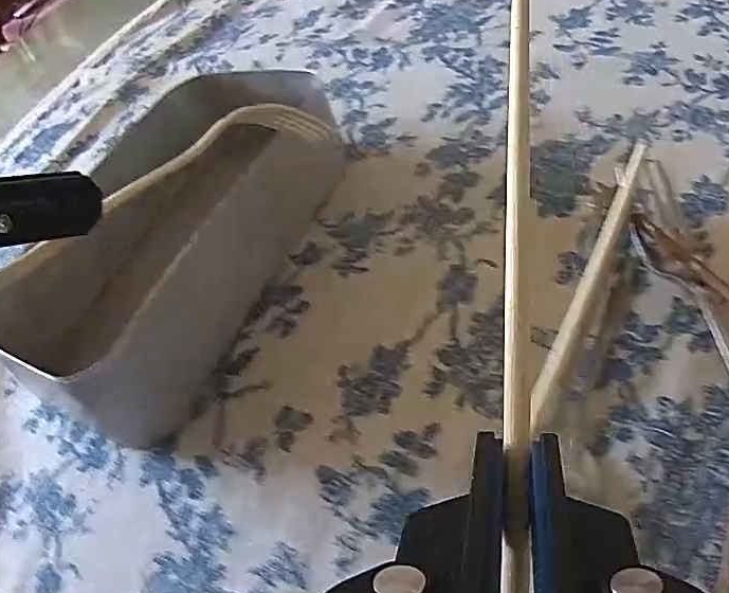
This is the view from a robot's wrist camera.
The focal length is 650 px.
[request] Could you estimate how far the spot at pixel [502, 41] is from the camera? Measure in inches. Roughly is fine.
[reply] about 16 in
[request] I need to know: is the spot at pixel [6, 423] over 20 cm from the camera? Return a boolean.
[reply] true
